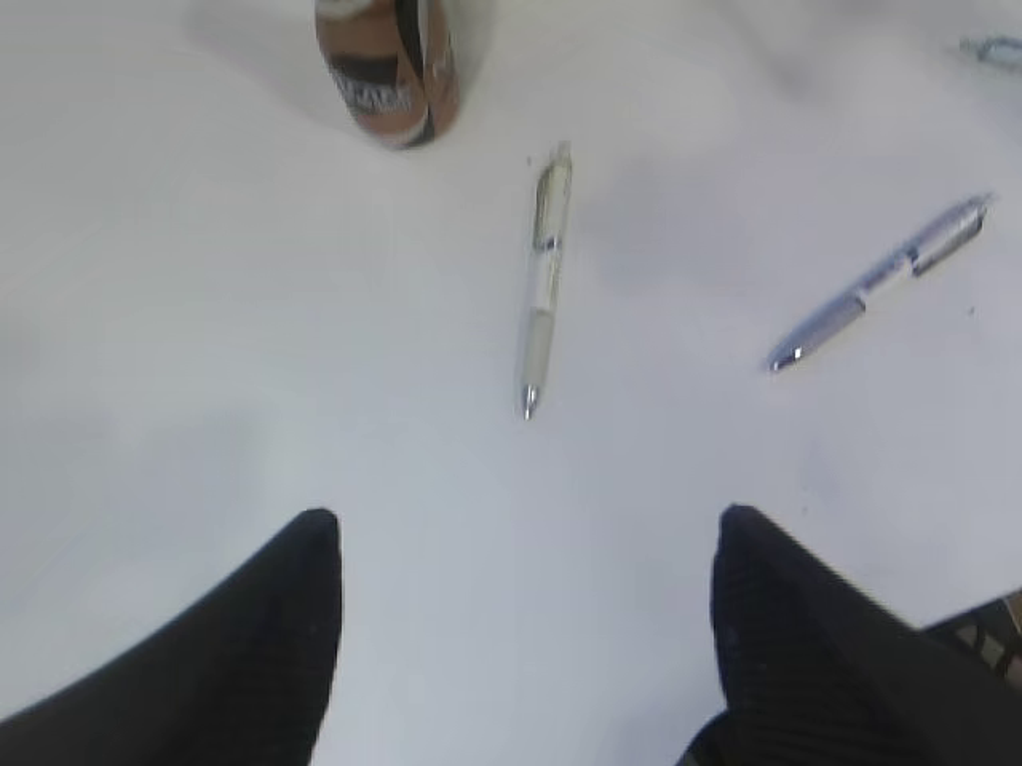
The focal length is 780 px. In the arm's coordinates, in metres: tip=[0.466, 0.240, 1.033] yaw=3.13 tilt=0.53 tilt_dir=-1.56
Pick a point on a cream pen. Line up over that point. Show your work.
Cream pen: at (546, 280)
Spot straight below the gripper: (527, 513)
Offset right in the image ≈ 0.009 m
Offset up in the image ≈ 0.113 m
Image right, in the arm's axes = (cos(yaw), sin(yaw)) = (cos(3.13), sin(3.13)) = (-1.000, 0.012)
Image up, in the arm's axes = (-sin(yaw), cos(yaw)) = (-0.012, -1.000)
Move = offset right × image right + offset up × image up = 0.009 × (-1.000, 0.012) + 0.113 × (-0.012, -1.000) = (-0.010, -0.113) m
Target = tip + move = (0.466, 0.240) + (-0.010, -0.113) = (0.456, 0.127) m
Distance to move = √((-0.010)² + (-0.113)²) = 0.113 m
Lined up before the move (within 0.02 m)? 0.113 ≥ 0.02, so no
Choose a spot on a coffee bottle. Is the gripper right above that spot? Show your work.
Coffee bottle: at (384, 63)
Spot straight below the gripper: (527, 513)
Offset right in the image ≈ -0.061 m
Offset up in the image ≈ 0.188 m
Image right, in the arm's axes = (cos(yaw), sin(yaw)) = (cos(3.13), sin(3.13)) = (-1.000, 0.012)
Image up, in the arm's axes = (-sin(yaw), cos(yaw)) = (-0.012, -1.000)
Move = offset right × image right + offset up × image up = -0.061 × (-1.000, 0.012) + 0.188 × (-0.012, -1.000) = (0.059, -0.189) m
Target = tip + move = (0.466, 0.240) + (0.059, -0.189) = (0.525, 0.051) m
Distance to move = √(0.059² + (-0.189)²) = 0.198 m
Lined up (within 0.02 m)? 0.198 ≥ 0.02, so no
